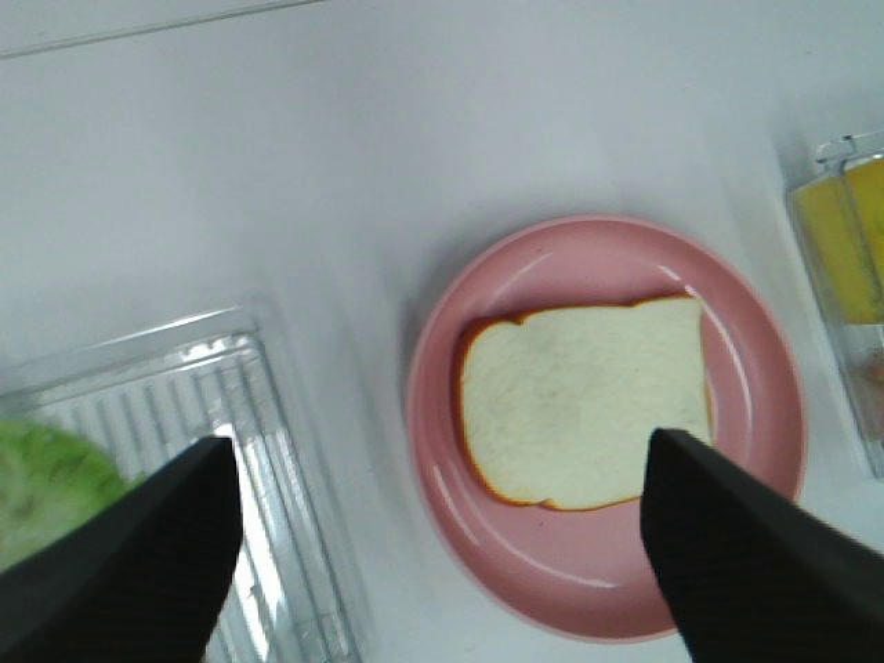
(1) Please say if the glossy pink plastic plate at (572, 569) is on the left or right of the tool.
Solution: right
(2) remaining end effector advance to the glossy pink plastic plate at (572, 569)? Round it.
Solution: 18 cm
